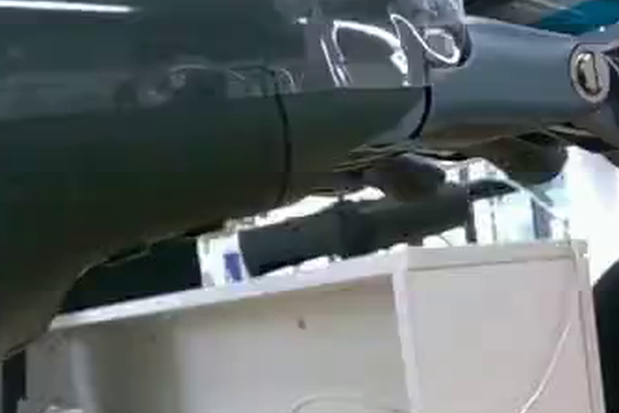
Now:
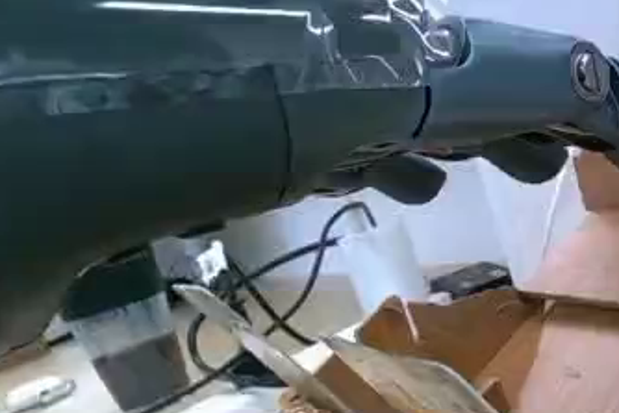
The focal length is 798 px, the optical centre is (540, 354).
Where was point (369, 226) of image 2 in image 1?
out of view
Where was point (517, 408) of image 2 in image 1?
out of view
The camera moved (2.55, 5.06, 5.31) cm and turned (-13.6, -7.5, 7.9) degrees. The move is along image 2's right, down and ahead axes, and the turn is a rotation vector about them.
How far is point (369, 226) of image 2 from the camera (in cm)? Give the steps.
In image 1: out of view, so can't triangulate
Depth ≈ 56.8 cm
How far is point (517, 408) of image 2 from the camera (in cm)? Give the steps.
In image 1: out of view, so can't triangulate
Depth ≈ 25.9 cm
